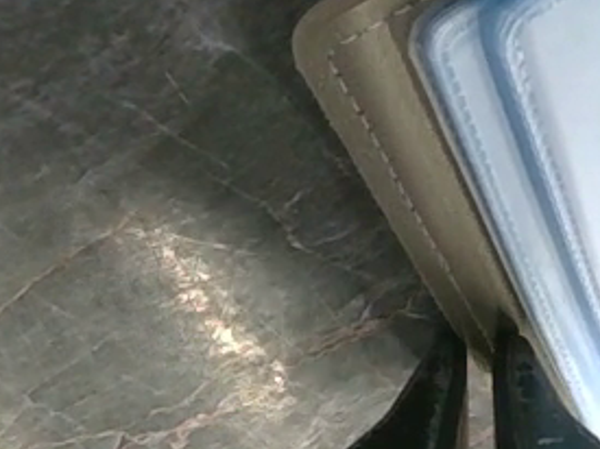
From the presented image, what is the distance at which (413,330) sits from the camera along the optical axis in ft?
0.463

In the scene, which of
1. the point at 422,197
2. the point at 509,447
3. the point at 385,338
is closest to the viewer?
the point at 509,447

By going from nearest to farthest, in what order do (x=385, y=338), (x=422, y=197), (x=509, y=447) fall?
(x=509, y=447), (x=422, y=197), (x=385, y=338)

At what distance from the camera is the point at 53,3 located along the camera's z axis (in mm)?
93

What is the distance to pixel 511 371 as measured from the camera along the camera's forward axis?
120mm

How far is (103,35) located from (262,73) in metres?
0.016

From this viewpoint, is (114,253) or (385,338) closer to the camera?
(114,253)

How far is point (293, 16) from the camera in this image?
9.9cm

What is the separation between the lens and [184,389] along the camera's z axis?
13.8 centimetres

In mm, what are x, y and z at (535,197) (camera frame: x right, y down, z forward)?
(28, -3, 109)

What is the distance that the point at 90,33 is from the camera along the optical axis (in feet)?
0.316

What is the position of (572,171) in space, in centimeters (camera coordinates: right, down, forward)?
(3.2, -0.6, 10.6)

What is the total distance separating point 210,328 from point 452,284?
0.033 m

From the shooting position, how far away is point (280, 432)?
151mm

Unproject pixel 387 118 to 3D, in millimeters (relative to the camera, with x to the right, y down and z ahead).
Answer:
(10, -12, 106)

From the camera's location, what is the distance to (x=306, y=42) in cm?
9.9

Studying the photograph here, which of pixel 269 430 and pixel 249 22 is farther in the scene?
pixel 269 430

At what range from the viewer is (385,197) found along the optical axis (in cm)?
11.5

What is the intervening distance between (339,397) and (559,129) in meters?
0.064

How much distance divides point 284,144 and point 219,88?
0.011 m

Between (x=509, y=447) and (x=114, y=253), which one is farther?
(x=114, y=253)

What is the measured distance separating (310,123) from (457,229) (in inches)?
0.94
